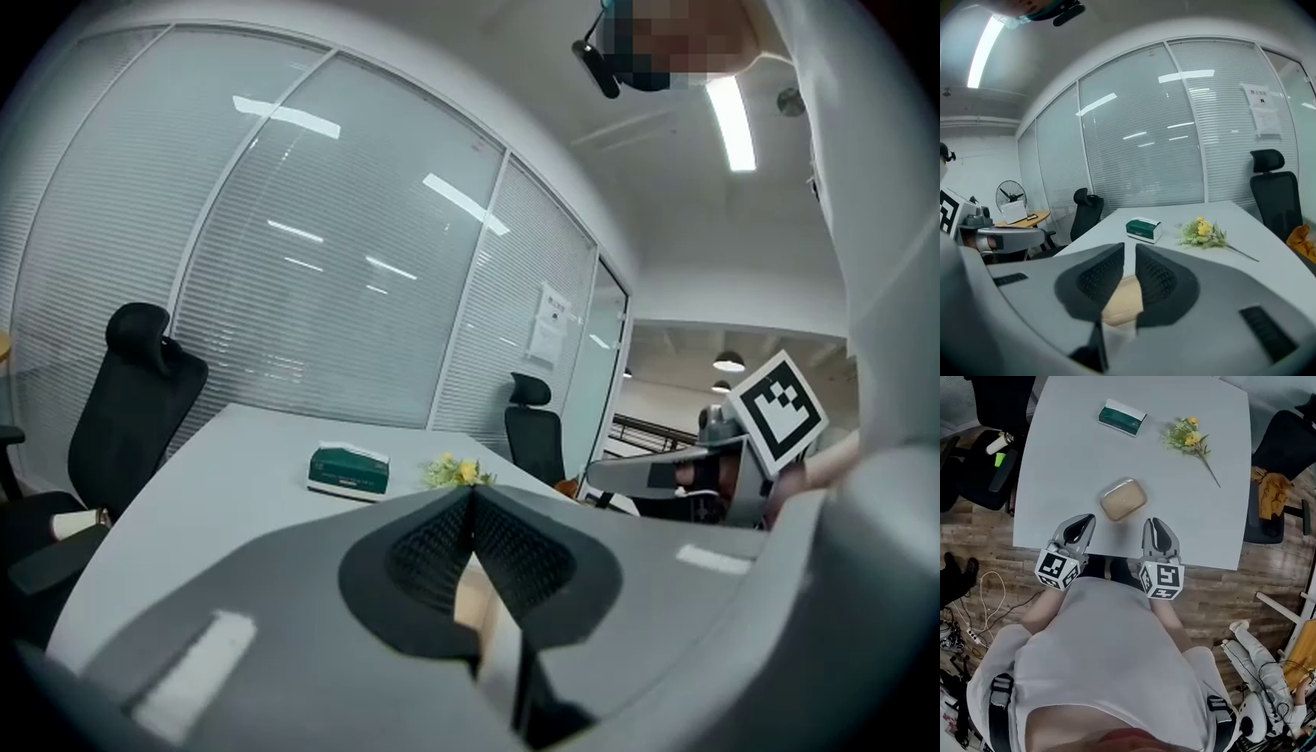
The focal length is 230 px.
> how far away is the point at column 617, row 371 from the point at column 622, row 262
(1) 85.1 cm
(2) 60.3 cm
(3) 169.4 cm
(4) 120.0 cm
4
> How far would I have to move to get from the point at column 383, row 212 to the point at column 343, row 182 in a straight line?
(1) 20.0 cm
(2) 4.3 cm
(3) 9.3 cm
1
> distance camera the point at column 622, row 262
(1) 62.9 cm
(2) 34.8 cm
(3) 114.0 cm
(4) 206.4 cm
4
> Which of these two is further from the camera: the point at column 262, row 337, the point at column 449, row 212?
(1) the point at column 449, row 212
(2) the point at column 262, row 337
1
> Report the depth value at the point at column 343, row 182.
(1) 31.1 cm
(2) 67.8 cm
2
